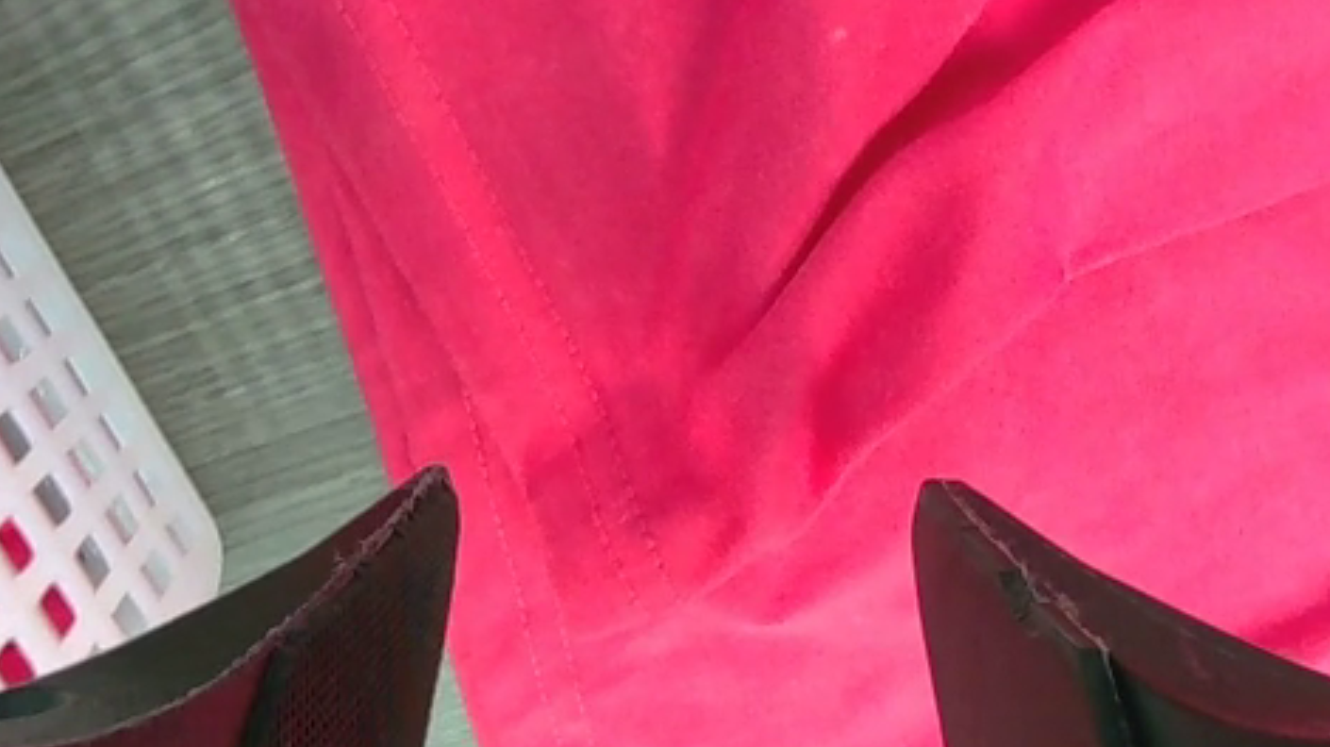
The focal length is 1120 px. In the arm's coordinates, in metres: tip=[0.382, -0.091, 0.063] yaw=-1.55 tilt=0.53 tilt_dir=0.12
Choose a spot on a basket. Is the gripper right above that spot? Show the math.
Basket: pixel (9, 522)
Where the gripper would land: (709, 384)
Gap right in the image ≈ -0.087 m
Gap up in the image ≈ 0.000 m
Image right, in the arm's axes = (cos(yaw), sin(yaw)) = (cos(-1.55), sin(-1.55)) = (0.021, -1.000)
Image up, in the arm's axes = (-sin(yaw), cos(yaw)) = (1.000, 0.021)
Move = gap right · image right + gap up · image up = -0.087 · (0.021, -1.000) + 0.000 · (1.000, 0.021) = (-0.002, 0.087) m
Target = tip + move = (0.382, -0.091) + (-0.002, 0.087) = (0.380, -0.004) m
Length of the move = √((-0.002)² + 0.087²) = 0.087 m
Lined up (within 0.02 m)? 0.087 ≥ 0.02, so no
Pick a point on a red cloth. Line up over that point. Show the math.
Red cloth: pixel (1059, 91)
Where the gripper would land: (709, 384)
Gap right in the image ≈ 0.052 m
Gap up in the image ≈ 0.049 m
Image right, in the arm's axes = (cos(yaw), sin(yaw)) = (cos(-1.55), sin(-1.55)) = (0.021, -1.000)
Image up, in the arm's axes = (-sin(yaw), cos(yaw)) = (1.000, 0.021)
Move = gap right · image right + gap up · image up = 0.052 · (0.021, -1.000) + 0.049 · (1.000, 0.021) = (0.050, -0.051) m
Target = tip + move = (0.382, -0.091) + (0.050, -0.051) = (0.432, -0.142) m
Length of the move = √(0.050² + (-0.051)²) = 0.071 m
Lined up to begin with (within 0.02 m)? 0.071 ≥ 0.02, so no
